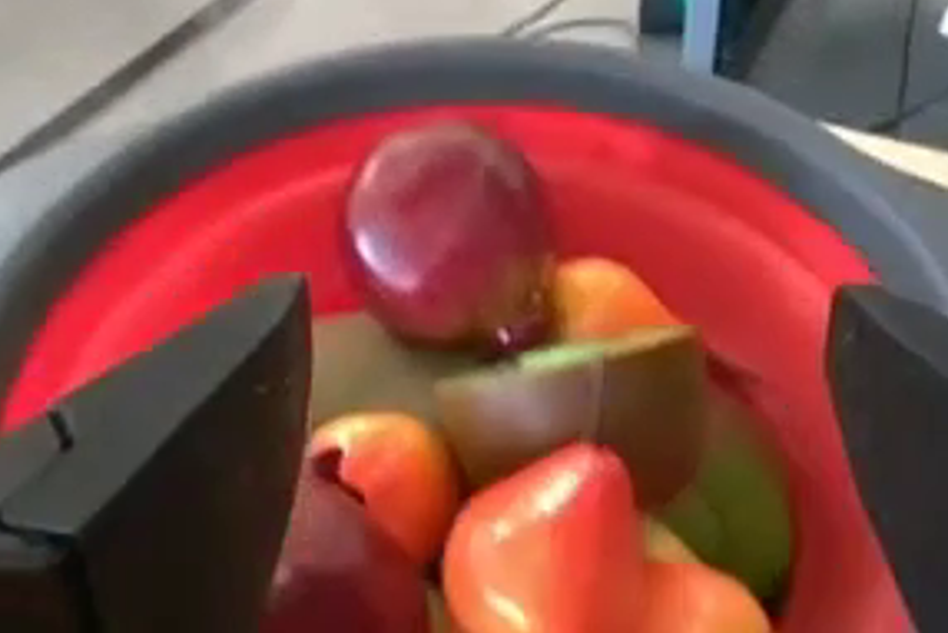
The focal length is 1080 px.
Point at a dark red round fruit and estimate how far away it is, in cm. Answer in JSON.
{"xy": [449, 230], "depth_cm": 21.3}
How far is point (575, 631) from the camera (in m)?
0.154
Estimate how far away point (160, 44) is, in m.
2.312
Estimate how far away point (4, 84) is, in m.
2.215
